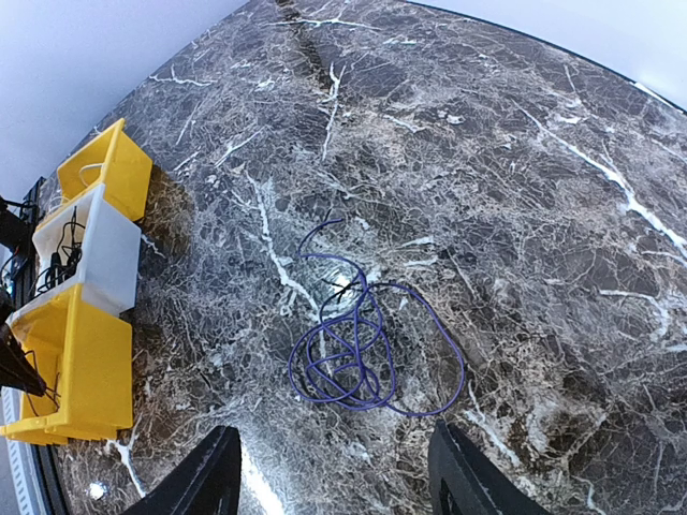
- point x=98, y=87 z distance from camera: 25.1 in
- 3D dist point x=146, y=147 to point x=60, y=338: 12.0 in
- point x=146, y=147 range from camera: 19.0 in
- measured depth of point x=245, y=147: 15.2 in
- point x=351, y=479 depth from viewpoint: 7.8 in
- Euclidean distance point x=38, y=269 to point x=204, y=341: 16.2 in
